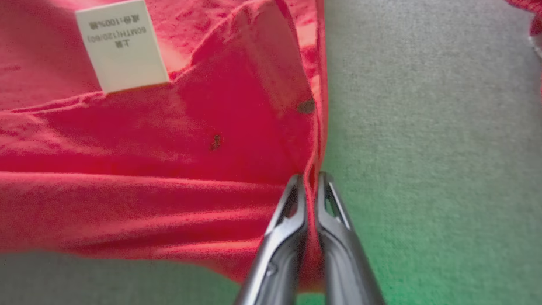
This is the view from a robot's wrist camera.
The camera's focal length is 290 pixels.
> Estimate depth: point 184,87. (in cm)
The camera is separated from point 184,87 by 12.6cm.
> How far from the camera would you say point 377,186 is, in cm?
Point 377,186 sits 12.9cm from the camera.
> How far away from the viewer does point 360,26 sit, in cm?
The distance between the camera and point 360,26 comes out to 16.6cm.
